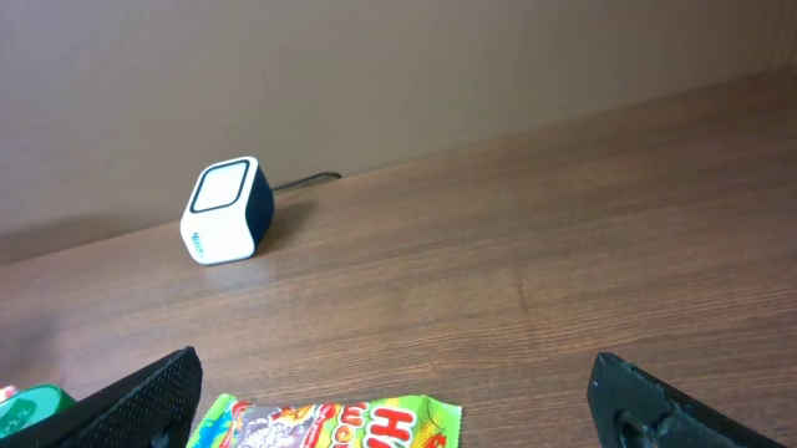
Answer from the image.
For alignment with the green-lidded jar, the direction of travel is left.
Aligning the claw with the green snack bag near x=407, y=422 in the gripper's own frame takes 0.01 metres to the right and 0.13 metres down.
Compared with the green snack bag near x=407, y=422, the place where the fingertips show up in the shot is higher.
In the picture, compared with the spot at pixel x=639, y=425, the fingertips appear higher.
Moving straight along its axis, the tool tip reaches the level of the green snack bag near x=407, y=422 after 0.09 metres.
